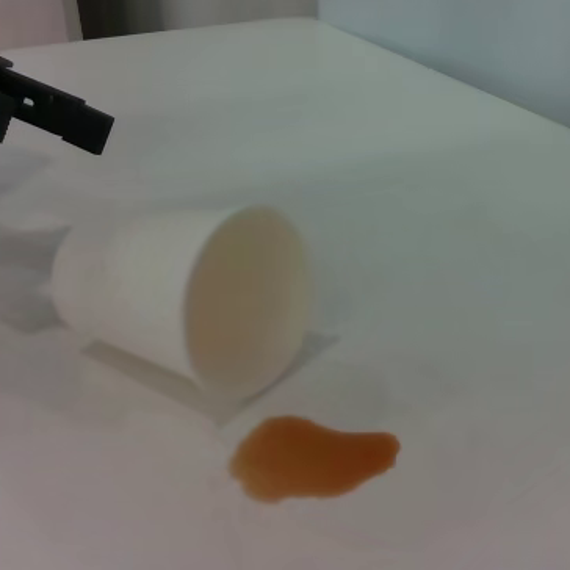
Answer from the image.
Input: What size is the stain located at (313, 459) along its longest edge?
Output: 61 mm
